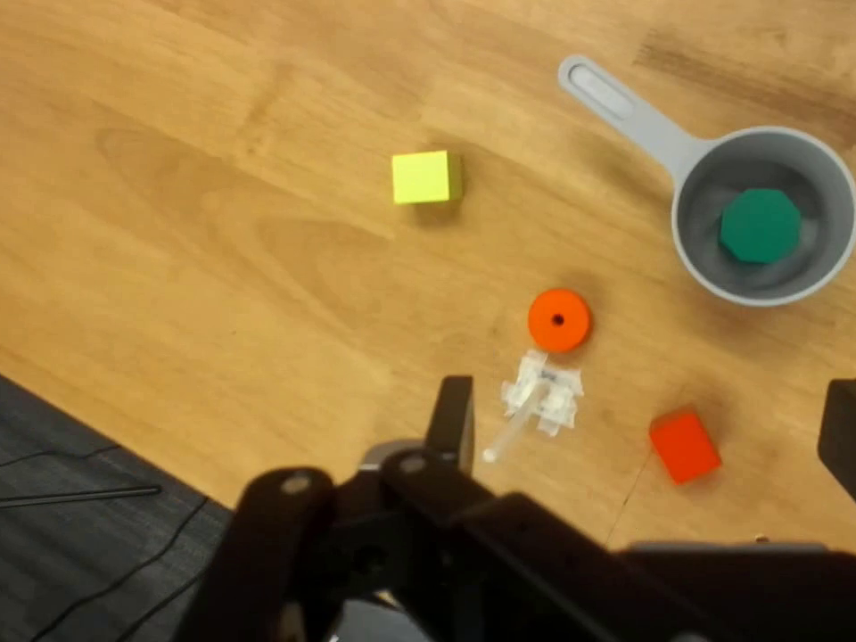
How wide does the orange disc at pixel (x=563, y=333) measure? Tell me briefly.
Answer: Something like 3.8 centimetres.
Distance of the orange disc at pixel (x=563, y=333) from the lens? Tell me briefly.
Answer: Somewhere near 37.5 centimetres.
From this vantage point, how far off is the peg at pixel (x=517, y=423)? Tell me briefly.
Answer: Approximately 34.3 centimetres.
